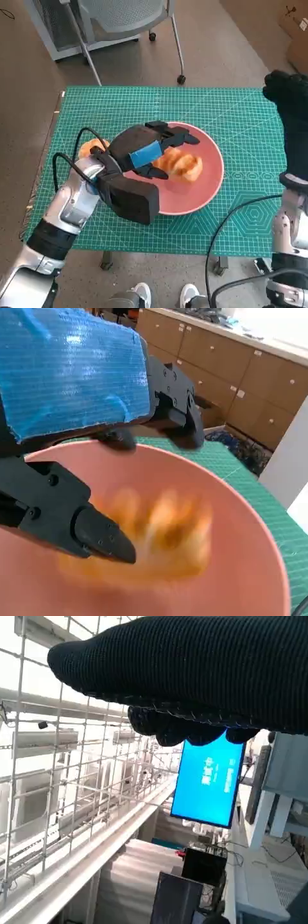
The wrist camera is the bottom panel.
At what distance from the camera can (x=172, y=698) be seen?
64 millimetres

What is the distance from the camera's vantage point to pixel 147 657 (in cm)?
6.3

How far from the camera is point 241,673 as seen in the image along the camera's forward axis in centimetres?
5.5

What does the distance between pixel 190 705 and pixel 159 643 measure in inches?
0.63

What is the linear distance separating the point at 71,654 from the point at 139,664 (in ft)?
0.074

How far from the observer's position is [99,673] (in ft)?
0.229

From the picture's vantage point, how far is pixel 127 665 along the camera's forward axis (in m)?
0.065

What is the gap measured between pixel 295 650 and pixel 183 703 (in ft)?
0.087

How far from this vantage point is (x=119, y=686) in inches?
2.71

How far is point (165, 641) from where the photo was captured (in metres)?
0.060

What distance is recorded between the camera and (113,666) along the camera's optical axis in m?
0.067

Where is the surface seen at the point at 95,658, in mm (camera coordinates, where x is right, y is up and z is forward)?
(-16, 30, 70)

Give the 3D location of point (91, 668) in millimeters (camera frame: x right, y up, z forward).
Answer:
(-17, 27, 71)

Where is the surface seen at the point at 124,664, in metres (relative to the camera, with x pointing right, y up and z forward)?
(-0.007, 0.027, 0.066)

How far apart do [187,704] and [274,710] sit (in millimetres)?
20

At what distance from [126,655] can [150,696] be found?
0.038 feet

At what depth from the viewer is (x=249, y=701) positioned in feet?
0.186
